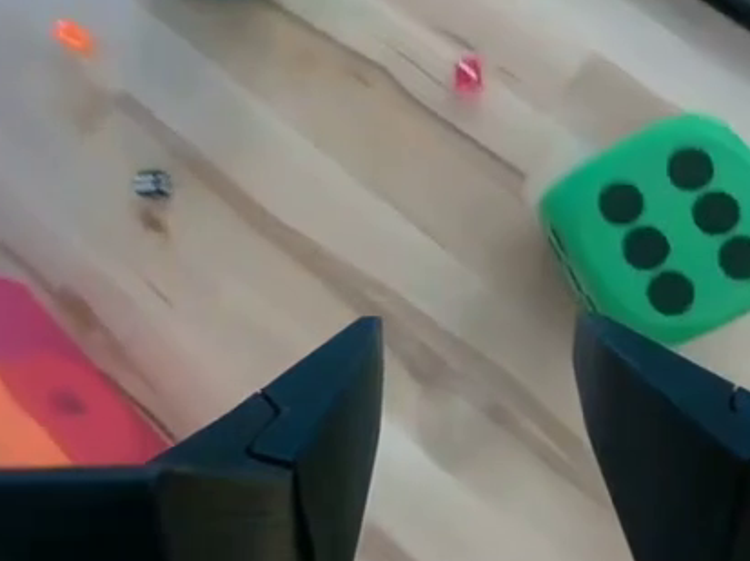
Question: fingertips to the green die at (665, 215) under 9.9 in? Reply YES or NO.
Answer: YES

